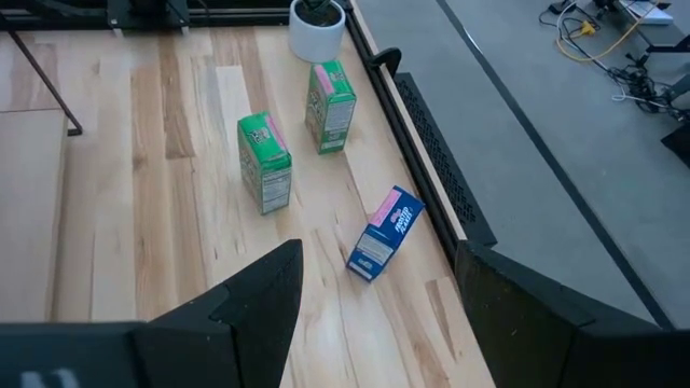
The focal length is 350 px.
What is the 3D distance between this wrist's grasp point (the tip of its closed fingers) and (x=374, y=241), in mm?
276

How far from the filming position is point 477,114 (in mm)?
2066

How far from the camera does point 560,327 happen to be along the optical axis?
6.1cm

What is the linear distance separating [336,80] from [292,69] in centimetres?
21.1

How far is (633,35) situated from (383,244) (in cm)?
360.8

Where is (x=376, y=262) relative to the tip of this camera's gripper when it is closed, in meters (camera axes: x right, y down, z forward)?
(0.022, 0.059, 0.305)

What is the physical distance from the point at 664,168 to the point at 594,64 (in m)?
0.953

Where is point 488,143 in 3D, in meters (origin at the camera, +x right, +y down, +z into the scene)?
(0.782, -0.297, 1.957)

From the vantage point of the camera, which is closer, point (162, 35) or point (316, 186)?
point (316, 186)

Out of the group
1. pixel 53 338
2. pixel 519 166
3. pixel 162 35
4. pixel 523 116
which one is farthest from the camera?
pixel 523 116

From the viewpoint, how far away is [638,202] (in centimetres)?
194.3

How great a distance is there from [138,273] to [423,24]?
252.1 cm

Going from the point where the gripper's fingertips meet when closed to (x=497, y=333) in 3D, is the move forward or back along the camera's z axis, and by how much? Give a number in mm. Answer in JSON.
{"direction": "back", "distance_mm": 28}

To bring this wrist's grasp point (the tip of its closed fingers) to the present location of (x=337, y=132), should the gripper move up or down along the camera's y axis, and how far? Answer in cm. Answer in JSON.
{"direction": "up", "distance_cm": 11.5}

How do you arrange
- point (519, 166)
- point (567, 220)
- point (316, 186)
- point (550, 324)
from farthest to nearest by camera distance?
point (519, 166) > point (567, 220) > point (316, 186) > point (550, 324)

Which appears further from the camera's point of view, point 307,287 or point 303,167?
point 303,167

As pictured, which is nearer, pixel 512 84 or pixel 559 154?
pixel 559 154

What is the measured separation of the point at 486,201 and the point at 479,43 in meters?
1.322

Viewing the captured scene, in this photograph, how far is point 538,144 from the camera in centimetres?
202.9

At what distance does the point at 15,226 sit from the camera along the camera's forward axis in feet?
1.247

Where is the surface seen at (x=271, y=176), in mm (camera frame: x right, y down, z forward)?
(-92, -24, 411)

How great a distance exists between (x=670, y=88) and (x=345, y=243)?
3156 mm

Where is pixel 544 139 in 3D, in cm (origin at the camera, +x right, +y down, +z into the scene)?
(116.4, -34.1, 206.9)

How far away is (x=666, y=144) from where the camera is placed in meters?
2.246

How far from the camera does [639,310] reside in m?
1.585

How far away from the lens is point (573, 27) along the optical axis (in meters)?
2.822

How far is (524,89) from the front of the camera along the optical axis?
227.9cm
